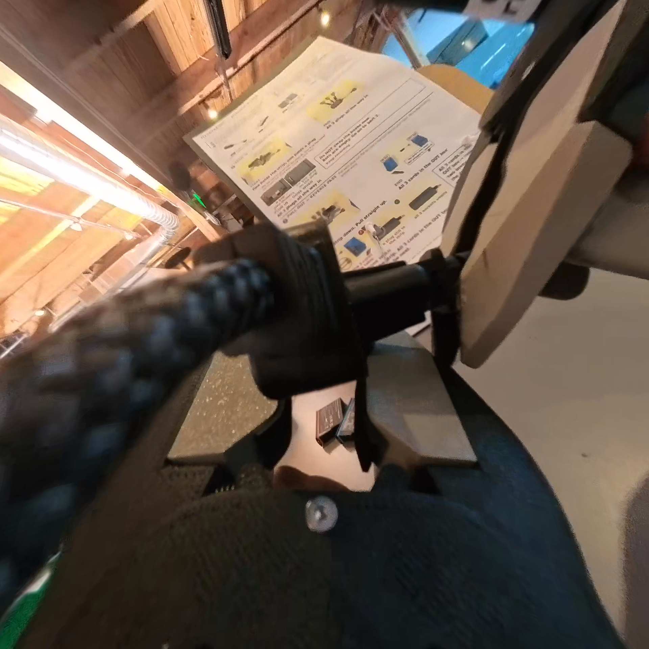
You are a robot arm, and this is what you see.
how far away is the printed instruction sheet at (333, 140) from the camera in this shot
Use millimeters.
~370 mm

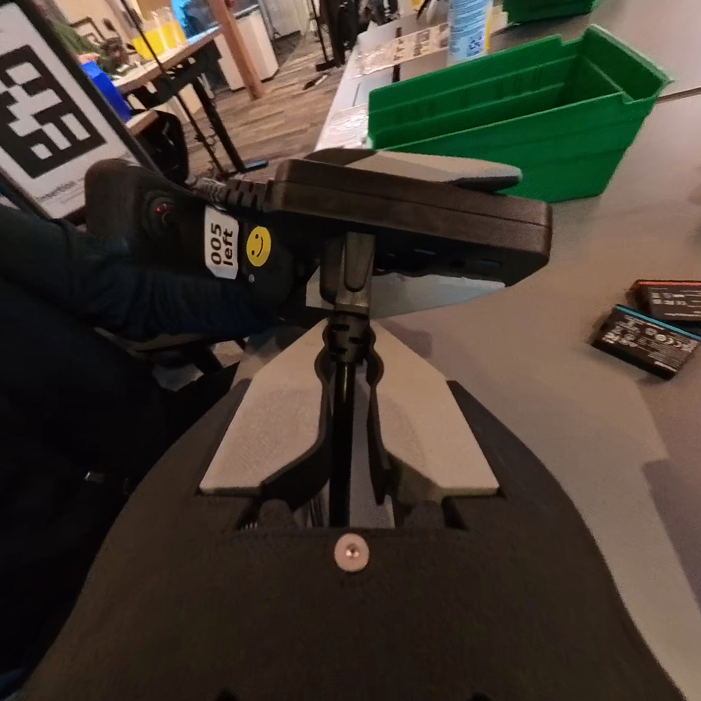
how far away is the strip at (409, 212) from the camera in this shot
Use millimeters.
~109 mm

